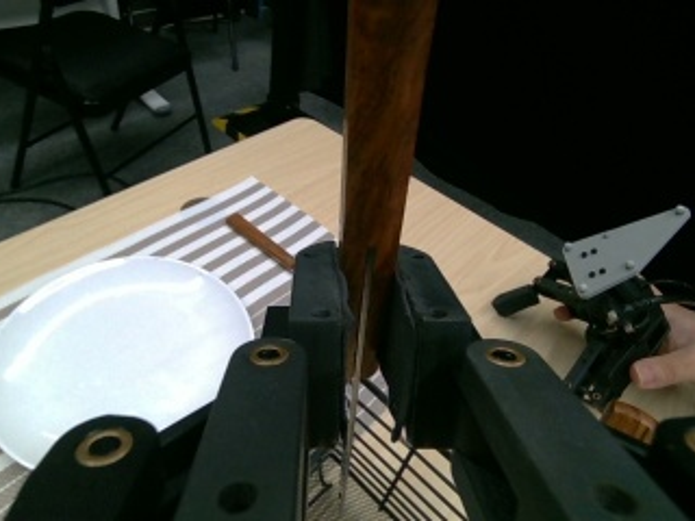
Checking: how far is the brown handle at (387,140) from my camera right now (centimetres)?
7 cm

Please report the distance between the lens and point (355,98). (Unit: centimetres)
7 cm

For this image, determine the depth of point (98,270). (Unit: centimetres)
41 cm

Tell me the distance from the camera to point (216,27). (Unit: centimetres)
236 cm

In three-dimensional space, how far apart are point (357,480) and the brown handle at (387,140) (centimetres)?
30 cm

Is point (79,315) farther from the camera than point (35,196), or is it the other way around?
point (35,196)

